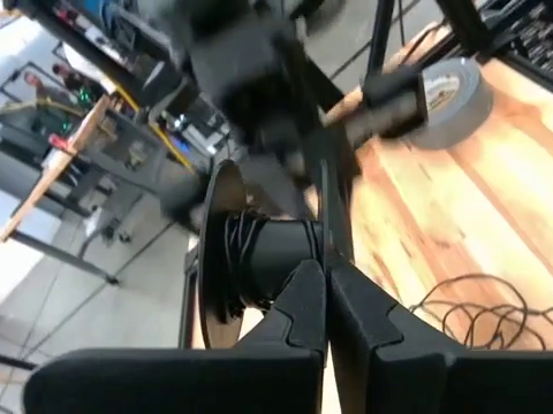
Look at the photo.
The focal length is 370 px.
Query: The spot at pixel (95,192) — depth?
Result: approximately 145.0 inches
Query: Is the spot at pixel (395,277) or is the spot at pixel (364,309) the farther one from the camera?
Result: the spot at pixel (395,277)
Query: Need the closer of the spot at pixel (311,228) and the spot at pixel (93,217) to the camera.
Result: the spot at pixel (311,228)
Query: Which is farther out, the spot at pixel (131,51) or the spot at pixel (40,117)?
Result: the spot at pixel (40,117)
Query: Not the pixel distance, the real one: how far is the spot at pixel (364,309) from the spot at pixel (131,51)?
Result: approximately 21.3 inches
Query: Could you work out the distance between the spot at pixel (311,228) and the spot at pixel (95,192)?
Result: approximately 156.4 inches
